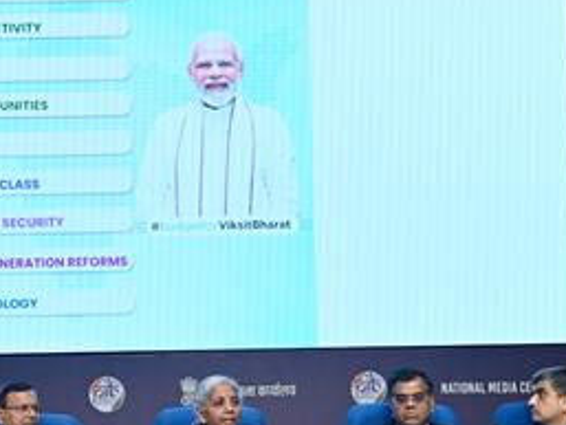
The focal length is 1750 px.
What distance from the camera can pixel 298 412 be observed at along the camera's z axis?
775 cm

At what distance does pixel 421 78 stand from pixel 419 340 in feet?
3.90

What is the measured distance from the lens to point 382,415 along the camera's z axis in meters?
6.20

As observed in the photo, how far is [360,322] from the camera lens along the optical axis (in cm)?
780

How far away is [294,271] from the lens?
781cm

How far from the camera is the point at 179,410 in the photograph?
20.6ft

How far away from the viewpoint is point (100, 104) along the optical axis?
25.6ft

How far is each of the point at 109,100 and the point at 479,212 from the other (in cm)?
174

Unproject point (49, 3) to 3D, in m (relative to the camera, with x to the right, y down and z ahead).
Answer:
(-1.05, -0.94, 7.84)

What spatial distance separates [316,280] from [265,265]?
24 cm

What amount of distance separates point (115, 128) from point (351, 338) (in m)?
1.41

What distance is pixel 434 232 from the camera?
25.9ft

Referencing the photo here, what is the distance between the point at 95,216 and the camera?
305 inches

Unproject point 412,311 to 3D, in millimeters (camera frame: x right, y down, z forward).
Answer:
(578, 443, 7827)

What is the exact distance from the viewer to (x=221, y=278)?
777 cm

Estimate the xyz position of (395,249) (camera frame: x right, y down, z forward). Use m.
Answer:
(0.50, 0.17, 7.87)

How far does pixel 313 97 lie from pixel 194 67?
1.82 ft

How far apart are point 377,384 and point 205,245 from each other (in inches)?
38.7
